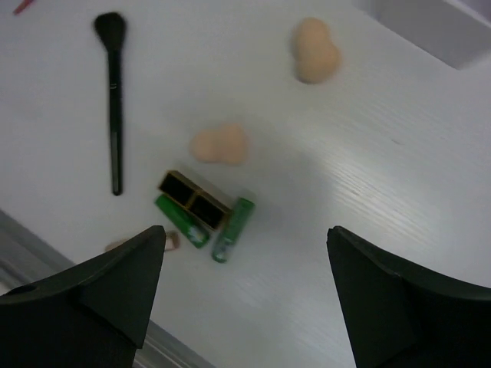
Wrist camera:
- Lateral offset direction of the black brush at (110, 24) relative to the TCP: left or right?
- Left, that's it.
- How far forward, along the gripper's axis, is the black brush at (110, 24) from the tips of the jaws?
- 25.0 centimetres from the fingertips.
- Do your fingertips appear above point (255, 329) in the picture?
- Yes.
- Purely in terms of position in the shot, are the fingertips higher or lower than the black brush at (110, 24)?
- The fingertips are lower in the shot.
